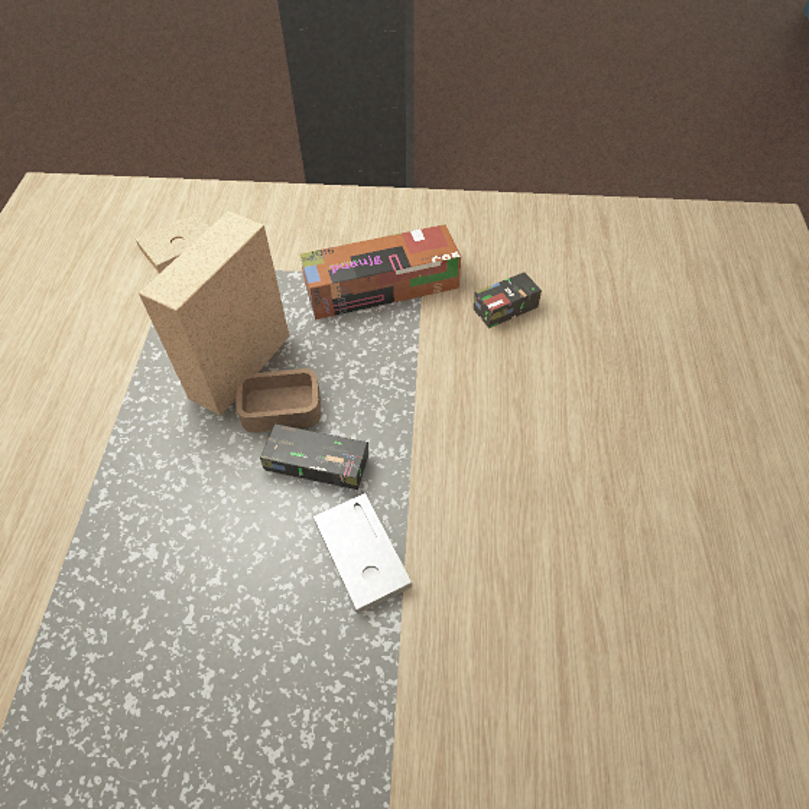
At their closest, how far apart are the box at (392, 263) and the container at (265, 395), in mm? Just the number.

86

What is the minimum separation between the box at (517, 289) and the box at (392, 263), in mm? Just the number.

34

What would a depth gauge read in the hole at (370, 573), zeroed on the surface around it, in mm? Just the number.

5

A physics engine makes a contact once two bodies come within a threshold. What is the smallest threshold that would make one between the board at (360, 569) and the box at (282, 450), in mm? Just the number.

11

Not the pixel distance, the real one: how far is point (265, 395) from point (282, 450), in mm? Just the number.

80

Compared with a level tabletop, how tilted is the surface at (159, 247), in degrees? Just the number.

0

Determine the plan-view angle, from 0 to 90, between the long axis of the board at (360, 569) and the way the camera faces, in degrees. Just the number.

26

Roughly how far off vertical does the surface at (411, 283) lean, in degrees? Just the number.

0

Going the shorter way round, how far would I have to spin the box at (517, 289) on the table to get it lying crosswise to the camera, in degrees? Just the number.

28

